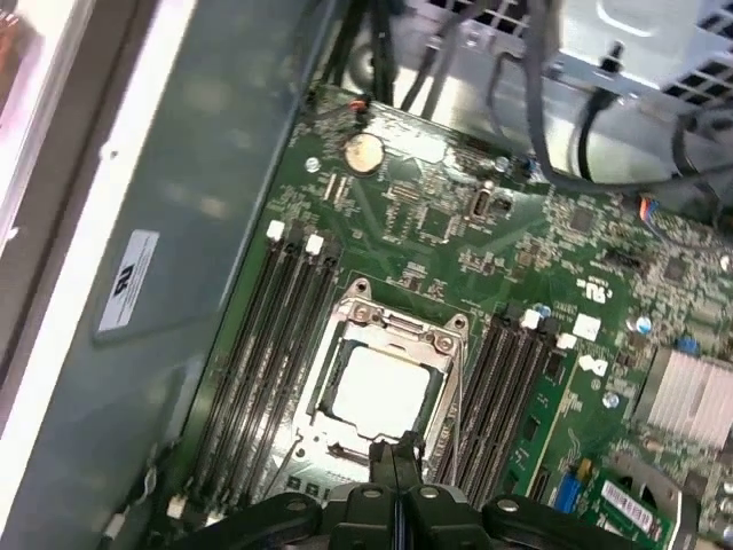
(1) What distance is the surface at <100, 272> from the camera at?
[a] 6.6 centimeters [b] 9.3 centimeters [c] 4.6 centimeters [d] 13.2 centimeters
Solution: b
(2) How far does the surface at <389, 374> sit from the socket located at <402, 323>, in centimetres?
Solution: 2.7 centimeters
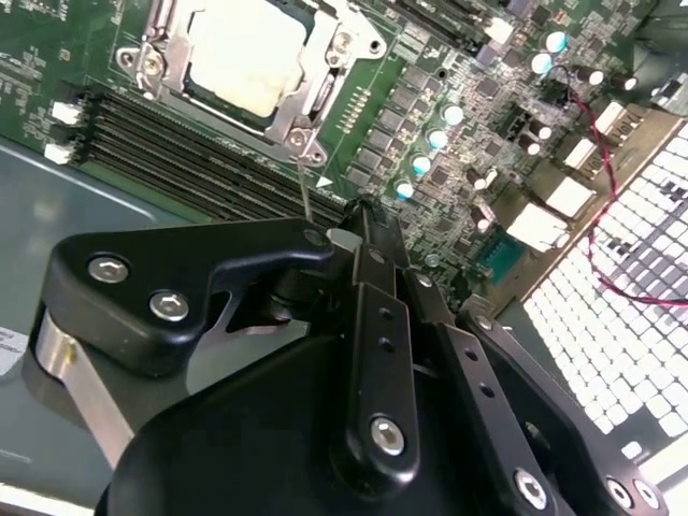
(3) What distance is the socket located at <313, 113> from the camera at?
[a] 32.8 centimeters [b] 19.5 centimeters
Solution: b
(4) How far does the surface at <479, 155> sit from the socket located at <313, 113>?
[a] 8.4 centimeters [b] 18.4 centimeters
Solution: a
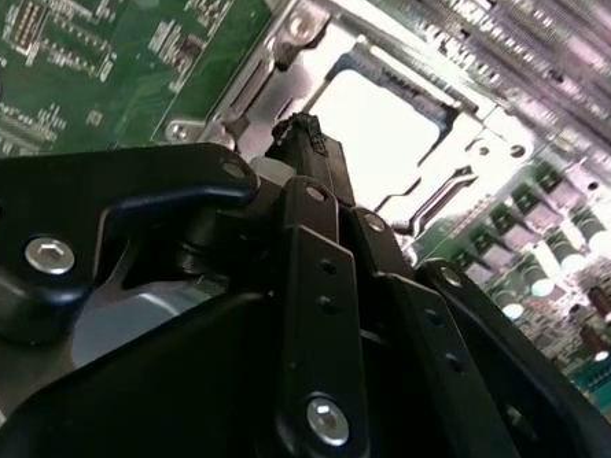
(5) What distance is the cpu located at <383, 132> from the camera at?
[a] 16.8 centimeters [b] 9.6 centimeters
Solution: a
(6) How far does the surface at <153, 418> sit from the surface at <168, 439>, in centimetres?
Solution: 0.3 centimeters
